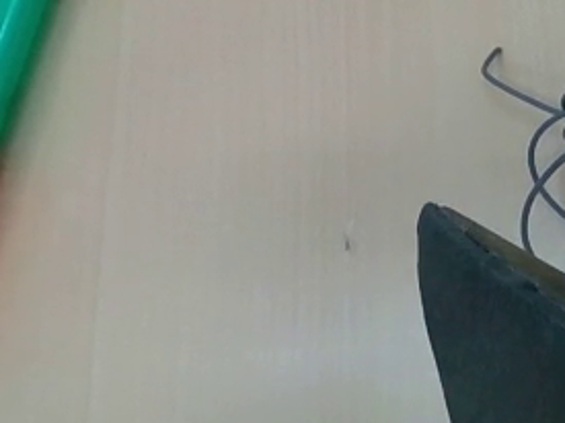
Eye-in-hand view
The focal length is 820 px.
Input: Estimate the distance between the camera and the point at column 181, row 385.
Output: About 34.0 centimeters
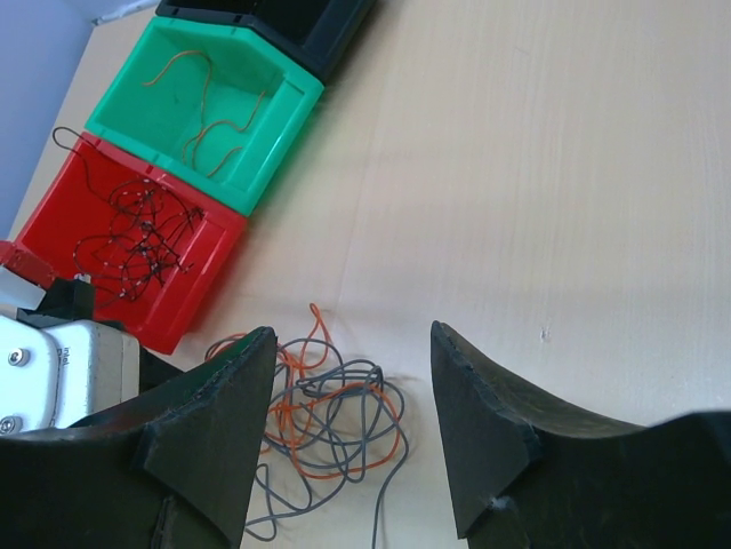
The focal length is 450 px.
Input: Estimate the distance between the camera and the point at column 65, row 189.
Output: About 39.1 centimeters
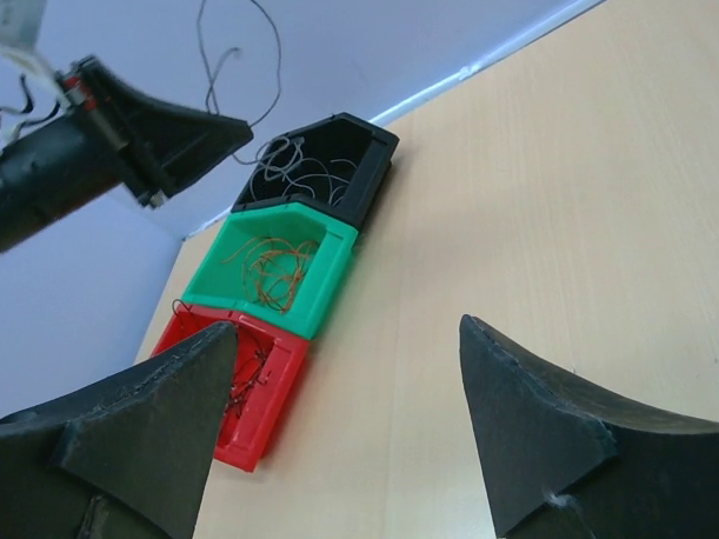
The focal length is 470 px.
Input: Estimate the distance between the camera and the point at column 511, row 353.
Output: About 10.8 centimeters
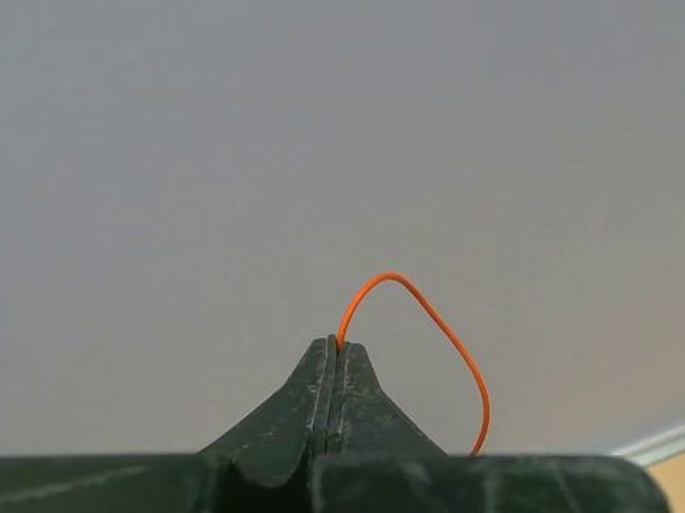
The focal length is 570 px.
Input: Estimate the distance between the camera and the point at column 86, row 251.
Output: About 37.3 centimeters
